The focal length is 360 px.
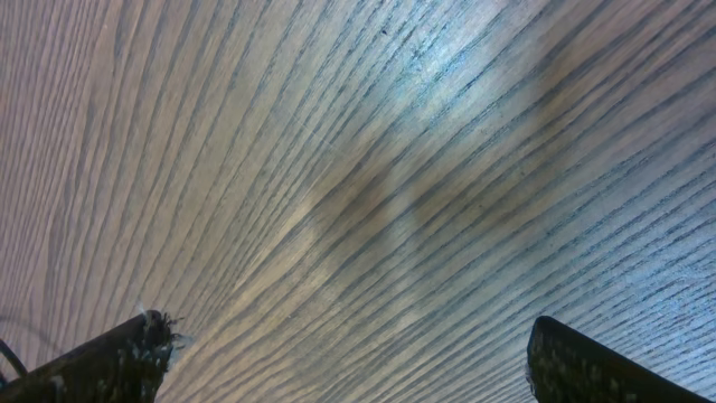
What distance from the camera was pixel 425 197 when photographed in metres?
0.137

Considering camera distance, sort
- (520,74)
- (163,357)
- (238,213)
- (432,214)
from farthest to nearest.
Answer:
(238,213), (432,214), (520,74), (163,357)

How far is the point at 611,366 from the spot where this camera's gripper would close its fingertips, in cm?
5.6

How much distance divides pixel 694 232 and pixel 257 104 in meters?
0.157

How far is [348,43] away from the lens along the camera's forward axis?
0.422 feet

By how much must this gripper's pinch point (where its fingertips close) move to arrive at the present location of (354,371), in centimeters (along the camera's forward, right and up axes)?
(8.5, 0.0, -5.0)

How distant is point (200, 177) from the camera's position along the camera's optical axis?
0.569ft

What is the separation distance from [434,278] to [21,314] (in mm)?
337

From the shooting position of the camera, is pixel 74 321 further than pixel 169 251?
Yes

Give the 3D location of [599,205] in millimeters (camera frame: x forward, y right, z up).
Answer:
(117, 79, -2)

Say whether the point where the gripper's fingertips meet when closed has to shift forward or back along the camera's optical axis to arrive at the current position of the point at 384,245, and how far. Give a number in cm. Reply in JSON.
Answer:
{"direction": "forward", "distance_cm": 5.5}

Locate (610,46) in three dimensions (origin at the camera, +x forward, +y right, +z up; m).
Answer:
(0.103, 0.073, 0.044)

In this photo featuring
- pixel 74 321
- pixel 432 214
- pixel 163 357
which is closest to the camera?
pixel 163 357

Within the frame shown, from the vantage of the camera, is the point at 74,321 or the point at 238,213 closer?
the point at 238,213

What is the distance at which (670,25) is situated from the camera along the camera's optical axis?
9.7 cm

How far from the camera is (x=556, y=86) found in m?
0.111

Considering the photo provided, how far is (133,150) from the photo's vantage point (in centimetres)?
18.4

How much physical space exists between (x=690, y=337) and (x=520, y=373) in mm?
57

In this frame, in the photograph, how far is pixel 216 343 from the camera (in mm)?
211

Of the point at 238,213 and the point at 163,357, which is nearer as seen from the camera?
the point at 163,357

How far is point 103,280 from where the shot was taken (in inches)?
9.14

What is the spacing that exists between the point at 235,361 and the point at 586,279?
7.28 inches

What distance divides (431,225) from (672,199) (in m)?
0.075

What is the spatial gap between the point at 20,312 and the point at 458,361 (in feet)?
1.117

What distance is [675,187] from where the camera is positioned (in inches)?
4.26

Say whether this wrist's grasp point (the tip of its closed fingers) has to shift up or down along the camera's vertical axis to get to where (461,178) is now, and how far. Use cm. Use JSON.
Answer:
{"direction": "up", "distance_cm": 4.2}

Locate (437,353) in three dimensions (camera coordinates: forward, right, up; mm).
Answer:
(158, 36, -67)
